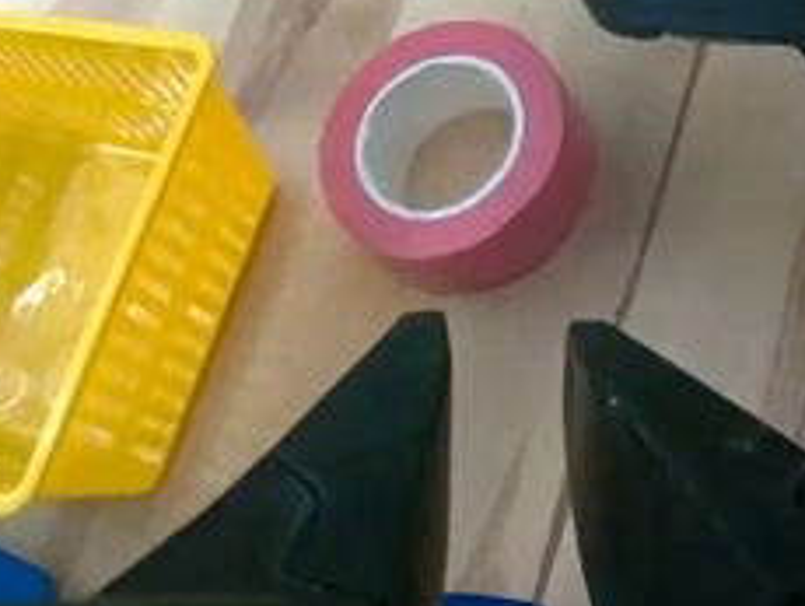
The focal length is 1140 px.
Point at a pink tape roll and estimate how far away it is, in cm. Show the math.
Pixel: (456, 68)
Edge pixels: (365, 64), (551, 250)
Apparent size = √((551 − 365)² + (250 − 64)²) = 263 px
Physical size ≈ 6.5 cm
Depth = focal length × physical size ÷ apparent size = 1140 × 6.5 ÷ 263 = 28.2 cm
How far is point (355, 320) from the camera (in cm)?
28.1
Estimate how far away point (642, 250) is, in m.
0.257
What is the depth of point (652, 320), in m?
0.250
